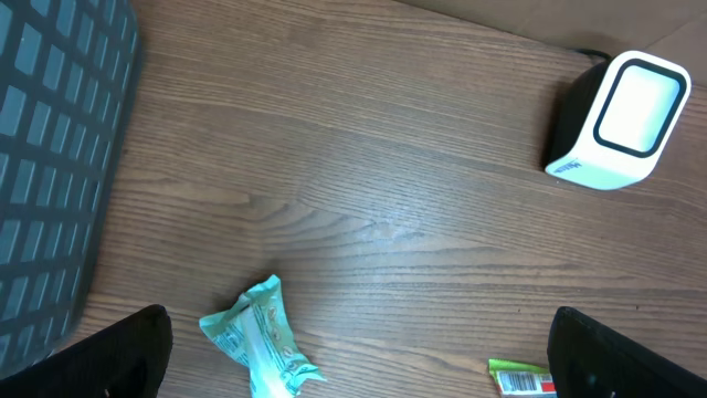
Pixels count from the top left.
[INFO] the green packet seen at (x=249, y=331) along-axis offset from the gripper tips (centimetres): 15.9
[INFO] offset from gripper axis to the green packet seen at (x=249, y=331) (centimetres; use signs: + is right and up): [-9.2, -16.8]
